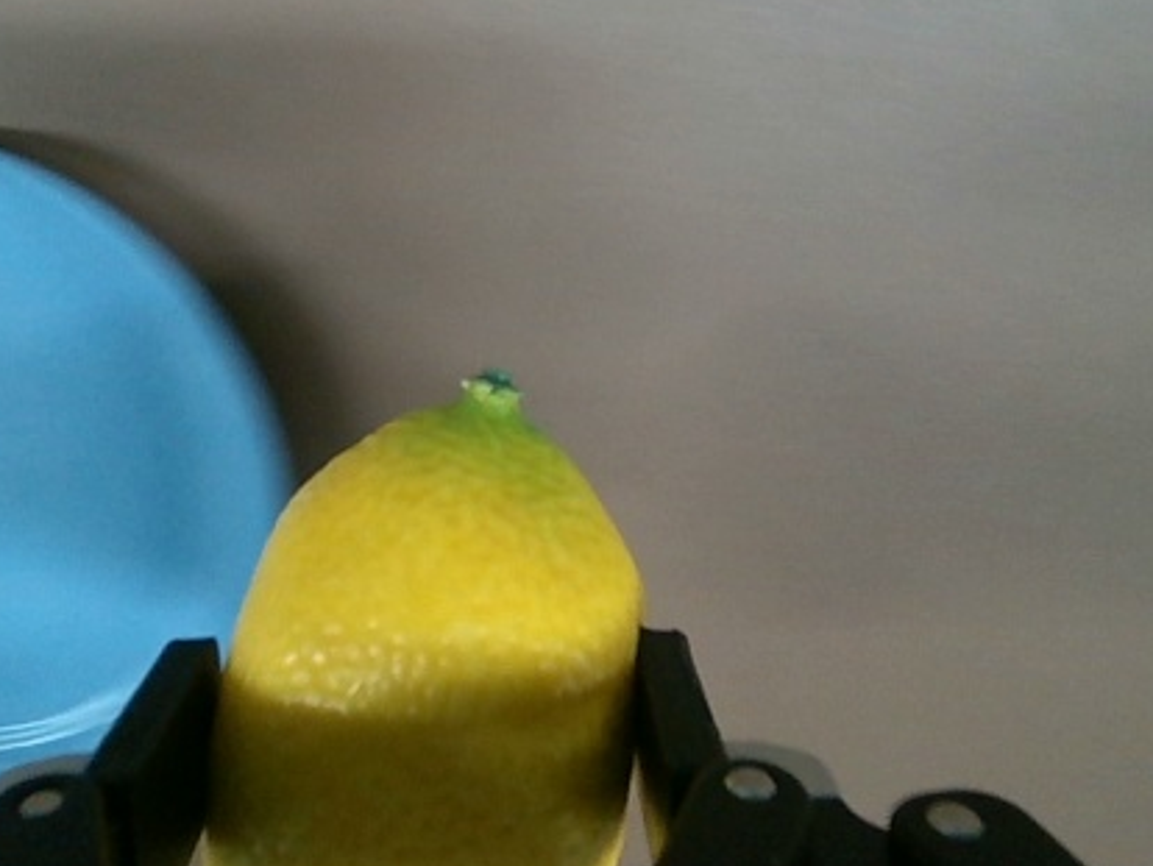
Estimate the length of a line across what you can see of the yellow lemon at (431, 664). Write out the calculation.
Actual span: about 5.3 cm
Opposite edges: (231, 650), (634, 679)
Apparent span = sqrt((634 - 231)^2 + (679 - 650)^2) = 404 px
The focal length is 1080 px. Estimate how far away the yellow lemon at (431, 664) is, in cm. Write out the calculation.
Depth = focal length * actual span / apparent span = 1080 * 5.3 / 404 = 14.2 cm
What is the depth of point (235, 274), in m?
0.276
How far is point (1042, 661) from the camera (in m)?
0.299
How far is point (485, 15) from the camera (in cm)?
26.2
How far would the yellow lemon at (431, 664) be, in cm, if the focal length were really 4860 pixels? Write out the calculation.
Depth = focal length * actual span / apparent span = 4860 * 5.3 / 404 = 63.8 cm
